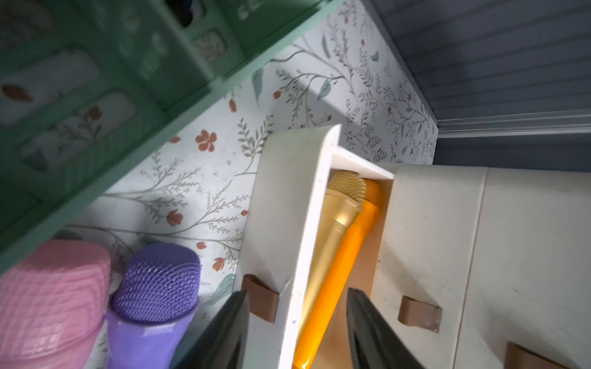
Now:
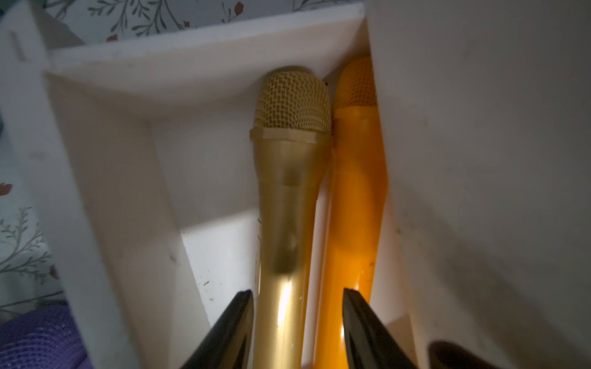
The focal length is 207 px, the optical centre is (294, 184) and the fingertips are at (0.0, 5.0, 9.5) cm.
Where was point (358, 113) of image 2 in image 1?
[368, 205]
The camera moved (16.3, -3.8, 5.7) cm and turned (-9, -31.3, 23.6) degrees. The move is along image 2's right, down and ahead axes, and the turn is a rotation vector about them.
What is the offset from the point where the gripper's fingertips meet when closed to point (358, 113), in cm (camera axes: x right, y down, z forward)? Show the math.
Match in image 1: (368, 205)
Lens distortion: small
With the camera's turn undone = (368, 205) rotated by (9, 31.3, -23.6) degrees = (543, 96)
Disparity in x = 543 − 358 = 185 px
Pixels from centre = 543 − 294 = 249 px
Depth = (focal length × move right − pixels from centre × move ahead) / disparity = (207 × 16.3 − 249 × 5.7) / 185 = (3374.1 − 1419.3) / 185 = 1954.8 / 185 = 10.6 cm
Right of the camera ≈ 3.2 cm
Down from the camera ≈ -3.4 cm
From the fingertips = (right, down, depth) − fingertips = (3.2, -3.4, 10.6) − (0.0, 5.0, 9.5) = (3.2, -8.4, 1.1) cm
Between the fingers? no
